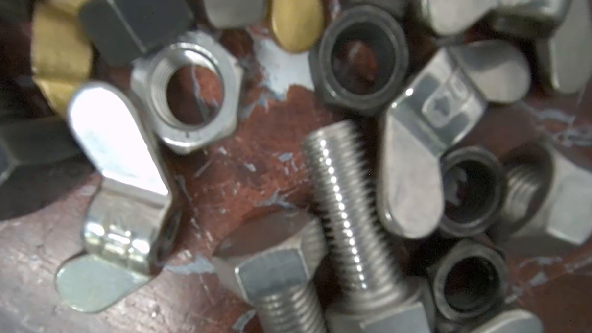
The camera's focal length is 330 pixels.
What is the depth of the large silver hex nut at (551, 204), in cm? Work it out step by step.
Actual span ≈ 2.3 cm
Edge pixels: (544, 254), (561, 147)
Apparent span = √((561 - 544)² + (254 - 147)²) = 108 px
Distance from the camera = focal length × actual span / apparent span = 330 × 2.3 / 108 = 7.0 cm
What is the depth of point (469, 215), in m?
0.084
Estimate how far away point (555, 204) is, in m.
0.071
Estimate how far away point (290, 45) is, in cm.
7.9
